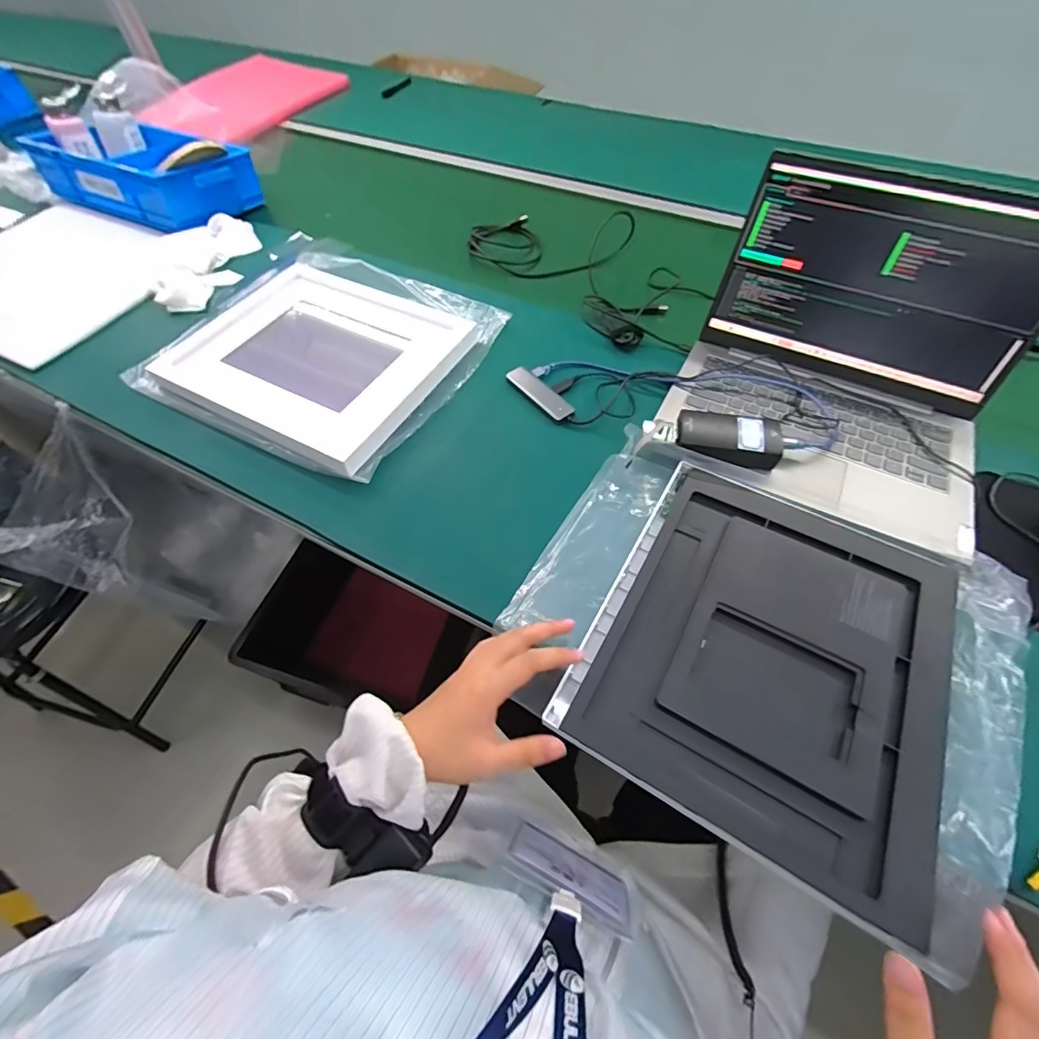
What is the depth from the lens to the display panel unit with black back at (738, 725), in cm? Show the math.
Edge pixels: (557, 722), (933, 896)
Actual size across the view ≈ 34.8 cm
Size in the image = √((933 − 557)² + (896 − 722)²) = 414 px
Focal length ≈ 470 px
Depth = focal length × actual size ÷ size in the image = 470 × 34.8 ÷ 414 = 39.5 cm
